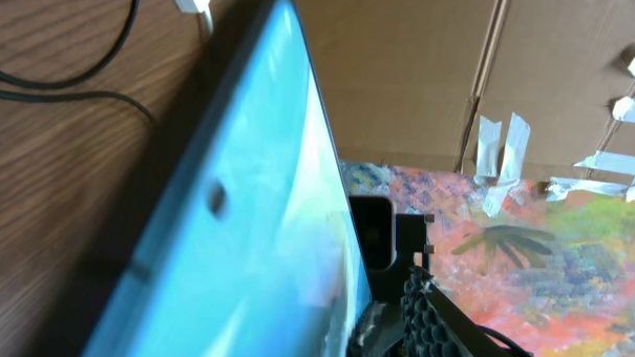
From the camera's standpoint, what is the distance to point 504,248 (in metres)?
1.085

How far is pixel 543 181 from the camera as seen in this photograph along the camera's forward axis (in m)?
0.902

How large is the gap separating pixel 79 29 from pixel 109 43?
0.100 feet

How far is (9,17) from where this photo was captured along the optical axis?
0.217 meters

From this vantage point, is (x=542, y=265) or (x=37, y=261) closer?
(x=37, y=261)

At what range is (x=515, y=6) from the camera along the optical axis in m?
0.669

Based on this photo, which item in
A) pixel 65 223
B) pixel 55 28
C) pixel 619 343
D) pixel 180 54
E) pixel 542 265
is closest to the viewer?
pixel 55 28

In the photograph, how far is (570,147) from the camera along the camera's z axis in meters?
0.828

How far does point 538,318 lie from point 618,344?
0.306 meters

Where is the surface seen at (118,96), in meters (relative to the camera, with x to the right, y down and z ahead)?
(-0.181, -0.075, 0.308)

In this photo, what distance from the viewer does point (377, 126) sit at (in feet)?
2.968

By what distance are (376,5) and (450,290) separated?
1.028 meters

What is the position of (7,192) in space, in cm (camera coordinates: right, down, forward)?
(-20.6, 0.9, 22.6)

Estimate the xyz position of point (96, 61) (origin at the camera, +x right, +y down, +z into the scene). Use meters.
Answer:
(-0.184, -0.097, 0.281)

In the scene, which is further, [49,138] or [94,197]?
[94,197]

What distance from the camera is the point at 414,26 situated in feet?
2.398

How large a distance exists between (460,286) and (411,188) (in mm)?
496

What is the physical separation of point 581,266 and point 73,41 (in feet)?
4.458

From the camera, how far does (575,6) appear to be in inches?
25.59

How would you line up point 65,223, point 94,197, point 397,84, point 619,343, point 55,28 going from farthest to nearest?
point 619,343
point 397,84
point 94,197
point 65,223
point 55,28

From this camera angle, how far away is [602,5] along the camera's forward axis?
64.1 cm

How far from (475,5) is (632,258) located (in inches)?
36.11
